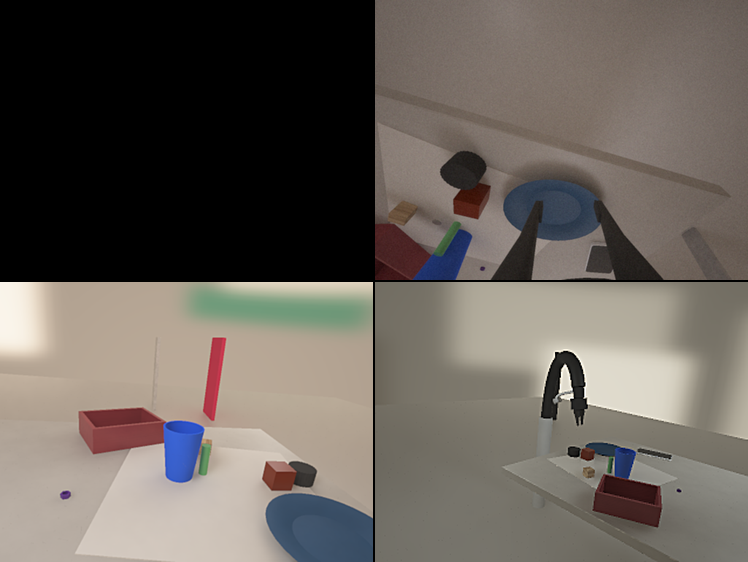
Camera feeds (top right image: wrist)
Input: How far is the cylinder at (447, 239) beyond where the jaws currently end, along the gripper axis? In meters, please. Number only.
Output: 0.114
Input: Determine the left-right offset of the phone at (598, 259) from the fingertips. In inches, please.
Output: right 3.6
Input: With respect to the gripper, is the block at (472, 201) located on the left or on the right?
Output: left
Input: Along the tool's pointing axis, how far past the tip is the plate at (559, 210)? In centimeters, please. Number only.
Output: 11.8
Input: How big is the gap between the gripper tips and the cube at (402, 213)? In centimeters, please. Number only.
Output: 35.9
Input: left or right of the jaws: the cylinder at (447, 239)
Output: left
